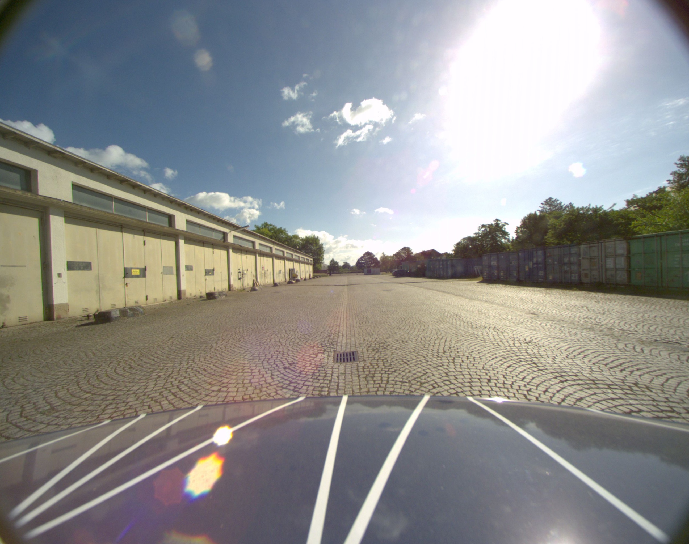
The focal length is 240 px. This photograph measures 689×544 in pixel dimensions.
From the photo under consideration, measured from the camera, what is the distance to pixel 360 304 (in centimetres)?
1198

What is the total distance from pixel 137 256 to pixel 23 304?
437 cm

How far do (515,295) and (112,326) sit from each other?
16.9 m

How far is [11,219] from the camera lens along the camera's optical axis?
707 cm

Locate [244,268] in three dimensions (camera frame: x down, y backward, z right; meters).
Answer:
(-0.54, -22.68, -9.55)

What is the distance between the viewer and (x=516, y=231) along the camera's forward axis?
52.7 m

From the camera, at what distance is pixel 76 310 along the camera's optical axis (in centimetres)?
865

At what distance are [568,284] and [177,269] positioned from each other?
2373 cm

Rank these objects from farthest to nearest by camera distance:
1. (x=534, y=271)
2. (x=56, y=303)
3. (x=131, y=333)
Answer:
(x=534, y=271)
(x=56, y=303)
(x=131, y=333)

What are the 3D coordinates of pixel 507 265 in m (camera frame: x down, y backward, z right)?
(-0.76, -20.78, 13.92)

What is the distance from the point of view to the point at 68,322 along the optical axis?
833cm

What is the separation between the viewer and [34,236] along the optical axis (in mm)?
7562

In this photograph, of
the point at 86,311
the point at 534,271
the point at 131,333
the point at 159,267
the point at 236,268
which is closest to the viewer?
the point at 131,333

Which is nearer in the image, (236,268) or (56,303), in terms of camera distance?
(56,303)

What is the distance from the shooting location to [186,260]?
14.7 metres

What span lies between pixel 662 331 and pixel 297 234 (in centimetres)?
6828

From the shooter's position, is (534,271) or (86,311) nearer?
(86,311)

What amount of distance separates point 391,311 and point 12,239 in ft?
39.5

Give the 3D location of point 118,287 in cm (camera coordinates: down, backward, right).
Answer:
(52, -1026, -965)

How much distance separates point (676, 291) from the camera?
10.3 m

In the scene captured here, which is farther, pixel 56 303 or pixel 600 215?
pixel 600 215

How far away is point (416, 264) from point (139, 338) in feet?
149

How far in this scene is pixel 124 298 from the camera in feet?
34.6
